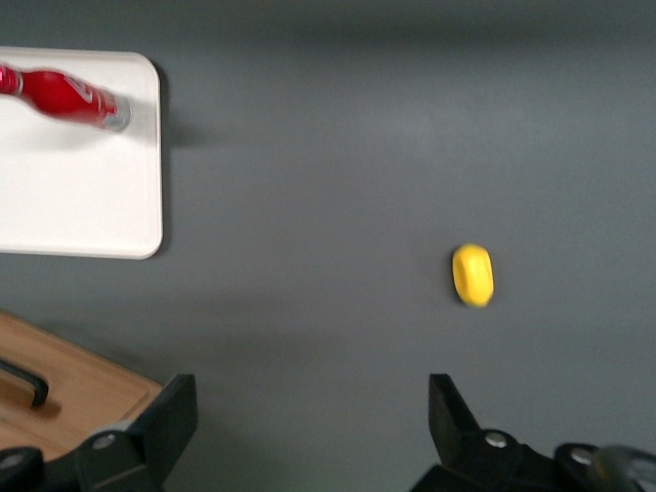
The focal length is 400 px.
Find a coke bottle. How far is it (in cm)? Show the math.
Position in the image: (57, 94)
Endpoints: (58, 118), (69, 75)
Size in the image = sqrt((69 - 58)^2 + (118 - 75)^2) = 44 px
True size ≈ 4.7 cm
Distance from the camera = focal length * true size / size in the image = 400 * 4.7 / 44 = 42.7 cm
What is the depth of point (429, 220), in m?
0.538
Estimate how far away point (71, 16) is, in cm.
50.1
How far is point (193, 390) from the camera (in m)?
0.145
